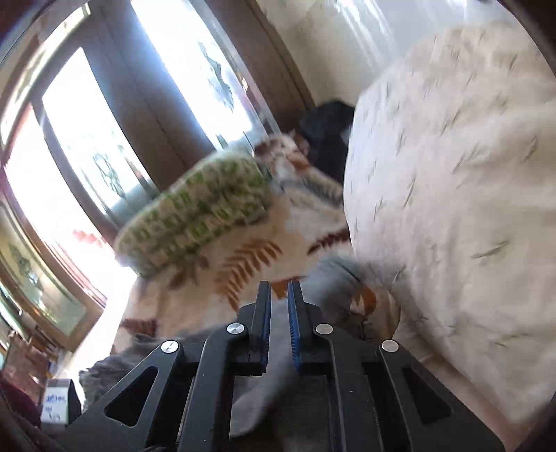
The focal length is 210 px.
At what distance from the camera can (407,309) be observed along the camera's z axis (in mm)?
166

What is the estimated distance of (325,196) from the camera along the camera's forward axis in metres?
0.427

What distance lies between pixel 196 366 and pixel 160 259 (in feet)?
1.758

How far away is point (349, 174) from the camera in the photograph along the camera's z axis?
11.15 inches

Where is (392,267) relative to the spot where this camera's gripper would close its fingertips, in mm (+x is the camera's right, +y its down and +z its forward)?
(107, -3, 47)

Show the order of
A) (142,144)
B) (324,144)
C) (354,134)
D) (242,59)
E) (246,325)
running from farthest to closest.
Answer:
(142,144) → (242,59) → (324,144) → (354,134) → (246,325)

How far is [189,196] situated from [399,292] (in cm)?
45.8

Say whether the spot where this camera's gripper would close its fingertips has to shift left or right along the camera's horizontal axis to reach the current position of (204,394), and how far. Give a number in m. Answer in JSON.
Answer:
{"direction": "left", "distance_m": 0.021}

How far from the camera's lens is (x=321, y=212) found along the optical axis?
41.2 cm

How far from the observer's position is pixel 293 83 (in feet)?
3.011

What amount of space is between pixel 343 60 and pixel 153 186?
1.292 metres

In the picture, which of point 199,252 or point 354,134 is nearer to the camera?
point 354,134

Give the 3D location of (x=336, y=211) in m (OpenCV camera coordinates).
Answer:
(0.114, -0.038, 0.392)

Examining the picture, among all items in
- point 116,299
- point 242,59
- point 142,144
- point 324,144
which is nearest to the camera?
point 324,144

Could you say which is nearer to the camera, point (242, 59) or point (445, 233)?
point (445, 233)

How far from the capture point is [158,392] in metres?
0.042

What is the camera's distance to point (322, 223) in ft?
1.303

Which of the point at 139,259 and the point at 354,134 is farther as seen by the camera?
the point at 139,259

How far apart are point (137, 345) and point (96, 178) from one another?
127.5 cm

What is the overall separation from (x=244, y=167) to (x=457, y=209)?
0.447 metres

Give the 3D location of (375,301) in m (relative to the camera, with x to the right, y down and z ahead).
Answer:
(0.133, 0.094, 0.254)

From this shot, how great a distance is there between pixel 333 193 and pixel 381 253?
0.779ft

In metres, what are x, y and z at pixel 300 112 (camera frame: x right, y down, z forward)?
(0.128, -0.633, 1.007)

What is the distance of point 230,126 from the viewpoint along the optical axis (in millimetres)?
1013

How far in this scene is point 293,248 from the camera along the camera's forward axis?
0.391m

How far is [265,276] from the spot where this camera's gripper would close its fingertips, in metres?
0.244

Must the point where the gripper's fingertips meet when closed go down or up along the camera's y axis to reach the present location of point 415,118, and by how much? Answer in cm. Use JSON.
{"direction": "up", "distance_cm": 14.0}
